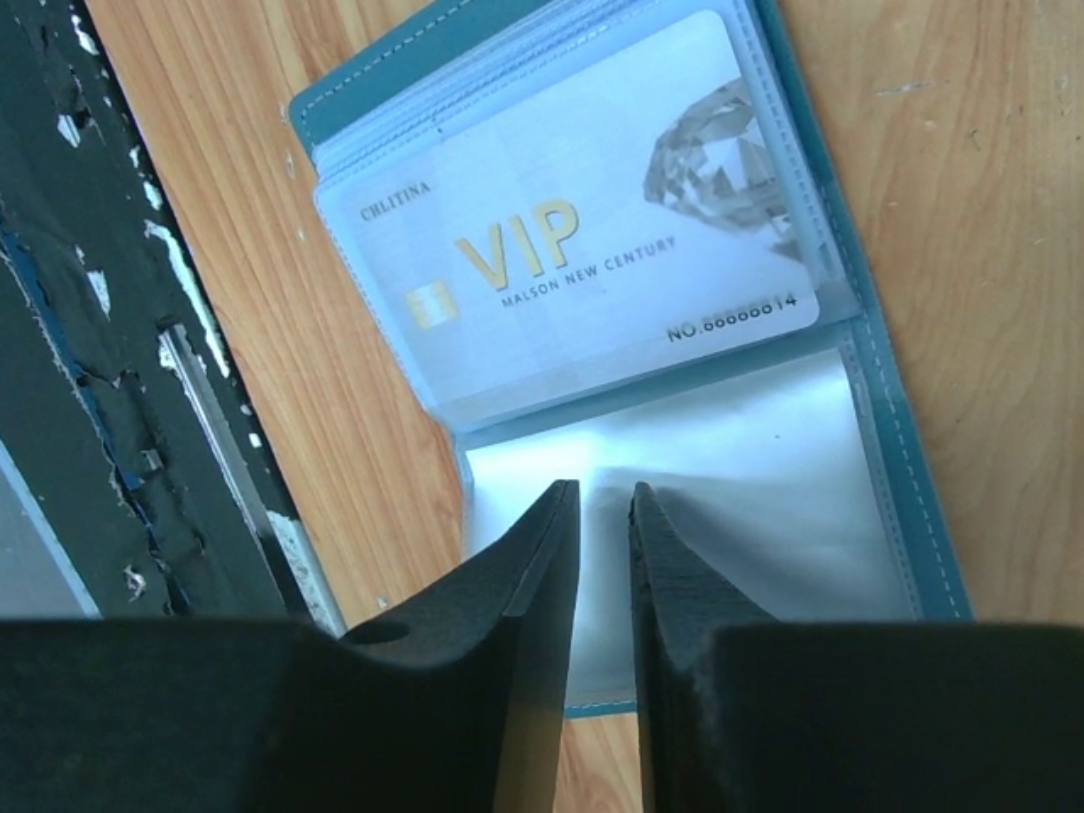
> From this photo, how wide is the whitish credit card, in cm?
To fit around the whitish credit card, the fingers should spread 5 centimetres.
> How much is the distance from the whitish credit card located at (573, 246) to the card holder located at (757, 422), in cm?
The direct distance between the whitish credit card located at (573, 246) and the card holder located at (757, 422) works out to 5 centimetres.
